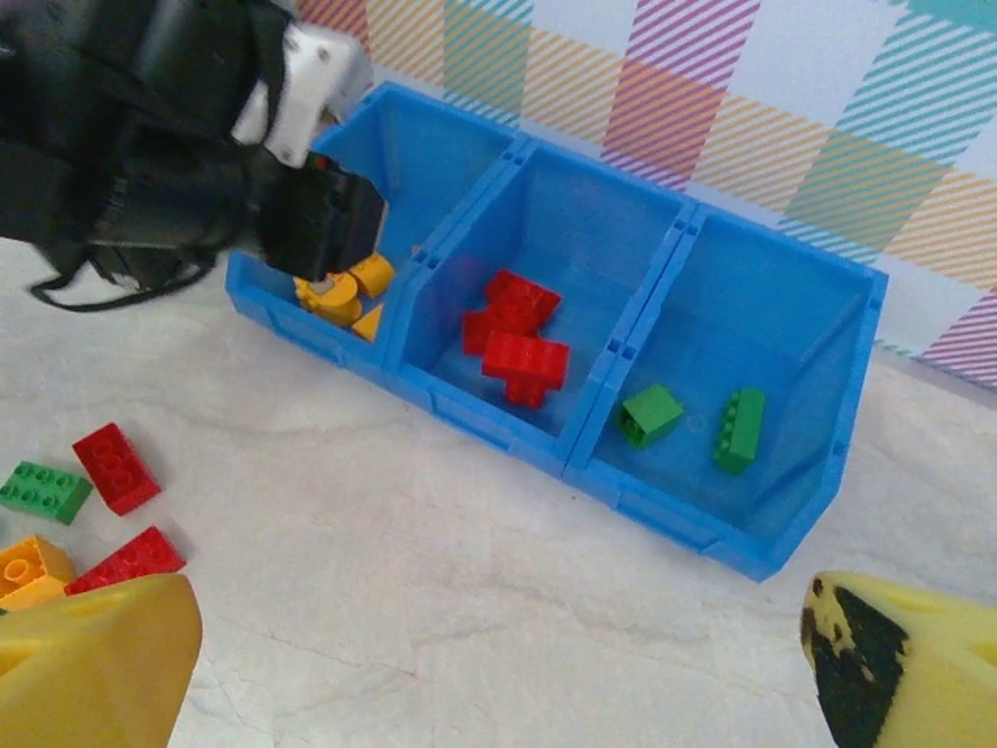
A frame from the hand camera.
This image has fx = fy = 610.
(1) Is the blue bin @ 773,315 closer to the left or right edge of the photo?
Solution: Right
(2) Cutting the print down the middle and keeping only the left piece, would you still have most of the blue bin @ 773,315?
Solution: No
